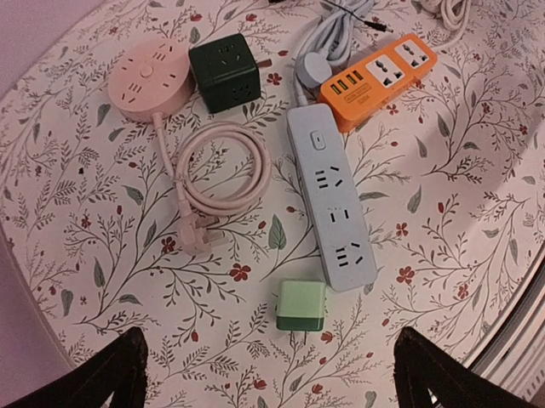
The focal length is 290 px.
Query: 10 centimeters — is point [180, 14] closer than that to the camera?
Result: No.
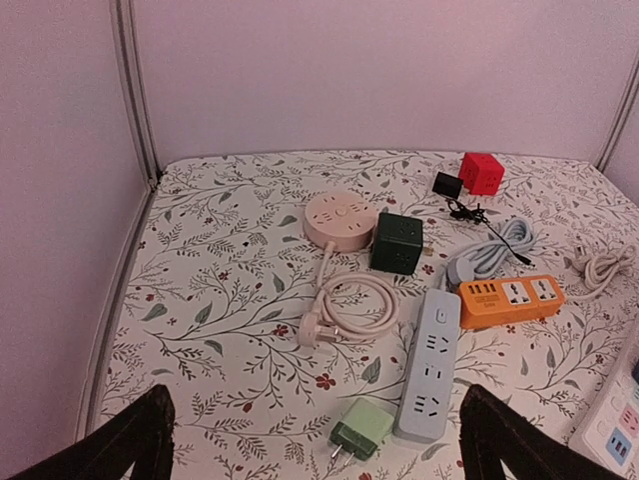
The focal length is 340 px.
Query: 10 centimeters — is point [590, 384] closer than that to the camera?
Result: No.
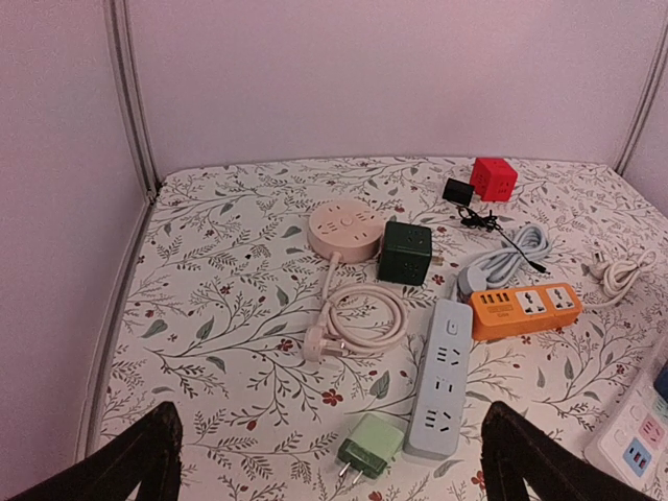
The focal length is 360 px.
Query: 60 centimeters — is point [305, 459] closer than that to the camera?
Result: Yes.
